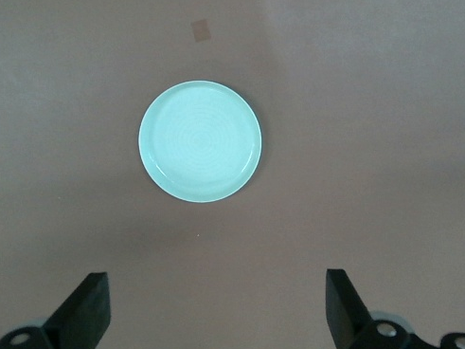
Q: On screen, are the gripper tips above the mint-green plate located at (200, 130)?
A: no
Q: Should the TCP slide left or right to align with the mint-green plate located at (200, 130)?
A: left
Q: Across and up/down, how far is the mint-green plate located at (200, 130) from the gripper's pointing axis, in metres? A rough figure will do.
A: 0.06 m to the left / 0.04 m up
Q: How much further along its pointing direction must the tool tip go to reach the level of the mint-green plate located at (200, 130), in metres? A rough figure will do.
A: 0.40 m
